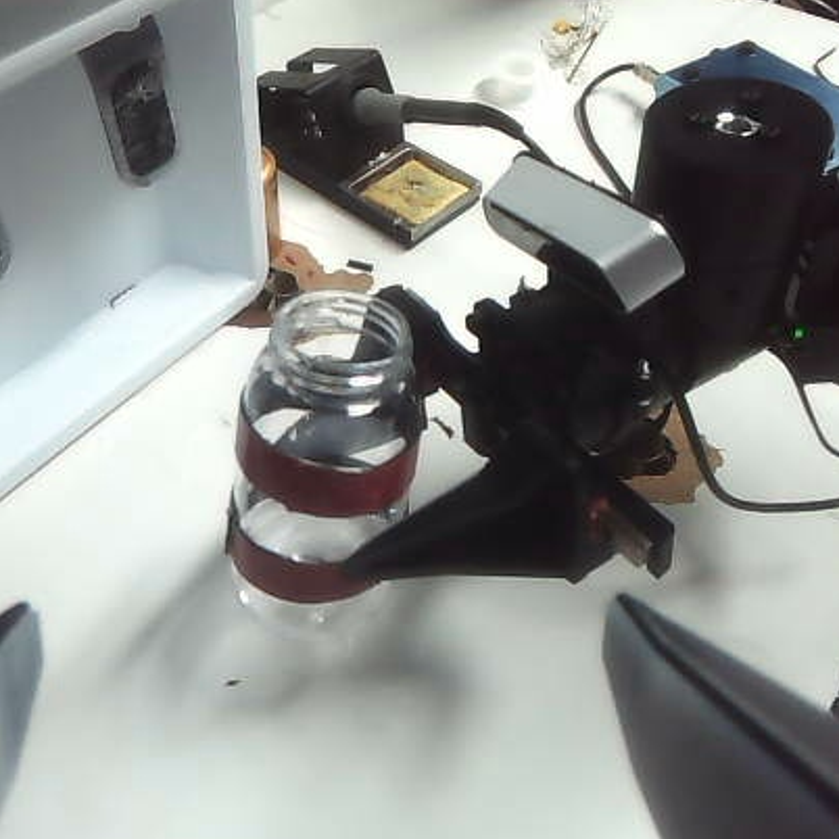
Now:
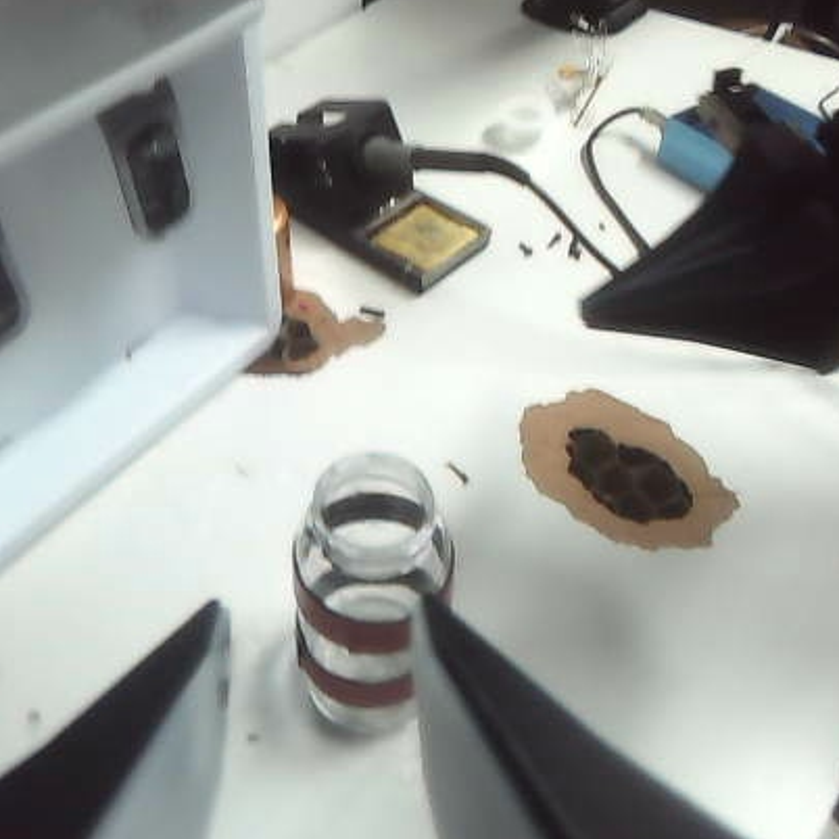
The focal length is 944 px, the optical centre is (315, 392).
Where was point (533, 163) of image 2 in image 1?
[526, 117]
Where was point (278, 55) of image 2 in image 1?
[269, 4]
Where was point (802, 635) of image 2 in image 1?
[777, 592]
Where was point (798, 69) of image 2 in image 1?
[794, 30]
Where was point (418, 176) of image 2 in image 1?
[409, 128]
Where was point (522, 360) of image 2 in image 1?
hidden
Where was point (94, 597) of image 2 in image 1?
[74, 545]
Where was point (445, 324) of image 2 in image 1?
[433, 278]
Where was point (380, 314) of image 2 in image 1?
[368, 267]
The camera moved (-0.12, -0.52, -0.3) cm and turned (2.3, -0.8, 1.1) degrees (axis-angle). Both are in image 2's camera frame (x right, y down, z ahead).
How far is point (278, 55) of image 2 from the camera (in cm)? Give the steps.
Match in image 1: (269, 4)
Lens distortion: small
Corrected for the turn = (269, 4) rotated by (-2.3, 0.8, -1.1) degrees = (276, 49)
Disparity in y = 49 - 55 = -6 px, too small to triangulate
Estimated depth ≈ 80.5 cm
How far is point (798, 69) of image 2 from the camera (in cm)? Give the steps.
Match in image 1: (794, 30)
Lens distortion: small
Corrected for the turn = (794, 30) rotated by (-2.3, 0.8, -1.1) degrees = (797, 61)
Disparity in y = 61 - 69 = -8 px, too small to triangulate
Estimated depth ≈ 74.7 cm
